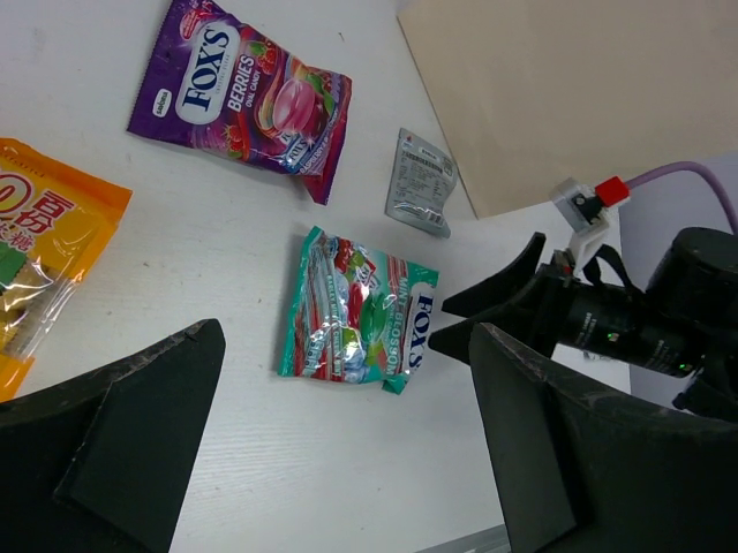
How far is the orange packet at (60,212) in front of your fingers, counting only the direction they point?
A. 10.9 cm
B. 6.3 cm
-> A
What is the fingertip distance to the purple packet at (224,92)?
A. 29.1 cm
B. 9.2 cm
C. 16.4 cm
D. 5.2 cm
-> A
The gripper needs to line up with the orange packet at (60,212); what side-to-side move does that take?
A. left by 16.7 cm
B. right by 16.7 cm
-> A
